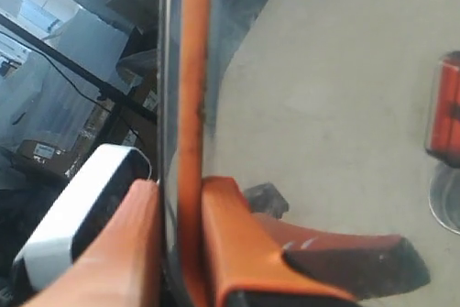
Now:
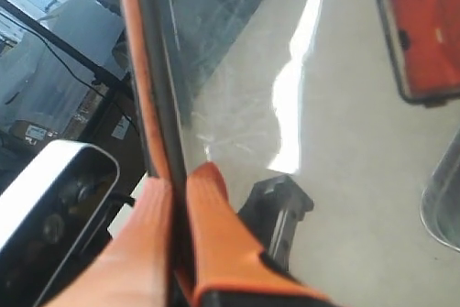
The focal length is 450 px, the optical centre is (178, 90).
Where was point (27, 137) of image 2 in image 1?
[35, 155]
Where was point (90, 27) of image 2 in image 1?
[93, 43]
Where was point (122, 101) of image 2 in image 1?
[128, 115]
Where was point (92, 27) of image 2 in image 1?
[95, 44]
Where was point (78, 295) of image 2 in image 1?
on the gripper
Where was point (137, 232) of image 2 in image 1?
on the gripper
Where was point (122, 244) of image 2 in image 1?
on the gripper
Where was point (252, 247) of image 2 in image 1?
on the gripper
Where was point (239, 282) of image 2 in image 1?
on the gripper
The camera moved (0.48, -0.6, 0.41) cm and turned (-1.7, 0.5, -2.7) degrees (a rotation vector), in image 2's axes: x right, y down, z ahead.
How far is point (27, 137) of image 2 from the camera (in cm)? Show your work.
In image 1: (35, 155)
Lens distortion: small
Without the rotation = (35, 155) rotated by (1.7, -0.5, 2.7) degrees = (29, 135)
Parallax in x = 29 − 27 = 2 px, too small to triangulate
Estimated depth ≈ 183.9 cm
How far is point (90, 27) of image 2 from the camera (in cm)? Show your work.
In image 1: (93, 43)
Lens distortion: small
Without the rotation = (93, 43) rotated by (1.7, -0.5, 2.7) degrees = (91, 25)
Parallax in y = 25 − 27 = -2 px, too small to triangulate
Estimated depth ≈ 204.6 cm
